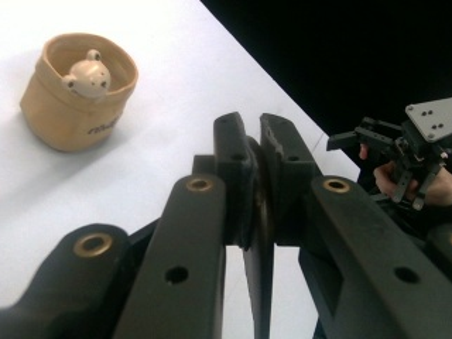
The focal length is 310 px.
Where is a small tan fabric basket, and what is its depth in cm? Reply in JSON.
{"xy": [75, 95], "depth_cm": 22.6}
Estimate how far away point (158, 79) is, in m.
0.405
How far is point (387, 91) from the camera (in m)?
0.991
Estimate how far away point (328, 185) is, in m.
0.081
